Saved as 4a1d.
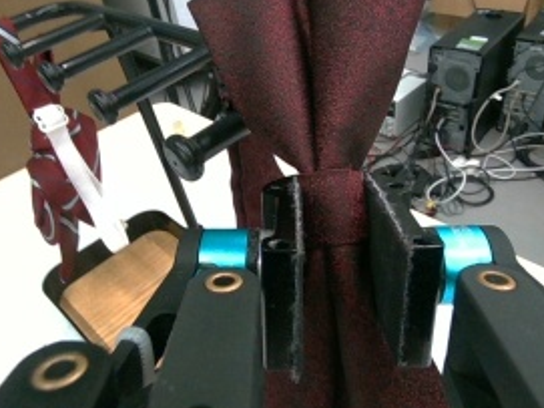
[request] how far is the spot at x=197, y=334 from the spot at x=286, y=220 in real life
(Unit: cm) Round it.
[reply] Approximately 4 centimeters.
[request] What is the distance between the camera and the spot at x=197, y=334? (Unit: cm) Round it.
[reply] It's about 6 centimeters away.
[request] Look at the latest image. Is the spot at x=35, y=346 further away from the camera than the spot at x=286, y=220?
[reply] Yes.
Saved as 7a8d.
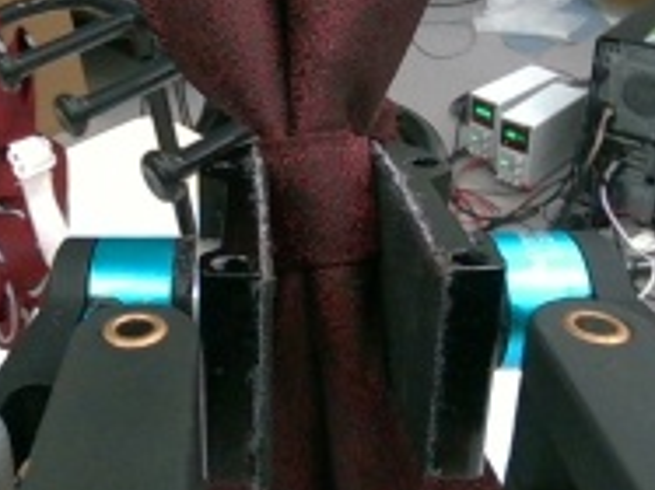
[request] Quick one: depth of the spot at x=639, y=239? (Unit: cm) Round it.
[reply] Depth: 144 centimeters.
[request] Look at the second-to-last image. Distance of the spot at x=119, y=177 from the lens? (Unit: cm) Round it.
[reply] That's 45 centimeters.
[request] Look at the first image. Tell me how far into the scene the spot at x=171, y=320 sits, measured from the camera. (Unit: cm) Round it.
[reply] That's 7 centimeters.
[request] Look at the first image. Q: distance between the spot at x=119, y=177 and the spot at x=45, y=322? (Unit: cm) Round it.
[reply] It's about 17 centimeters.
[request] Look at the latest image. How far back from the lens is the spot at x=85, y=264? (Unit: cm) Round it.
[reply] I'd say 8 centimeters.
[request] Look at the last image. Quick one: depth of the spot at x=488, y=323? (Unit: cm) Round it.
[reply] About 8 centimeters.
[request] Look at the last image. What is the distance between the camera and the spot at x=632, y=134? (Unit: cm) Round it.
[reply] Maybe 143 centimeters.
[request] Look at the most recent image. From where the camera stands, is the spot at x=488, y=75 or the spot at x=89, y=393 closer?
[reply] The spot at x=89, y=393 is the nearer one.
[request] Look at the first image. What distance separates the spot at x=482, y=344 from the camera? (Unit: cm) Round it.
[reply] It's about 6 centimeters away.
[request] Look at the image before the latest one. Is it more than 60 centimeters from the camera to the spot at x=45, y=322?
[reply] No.
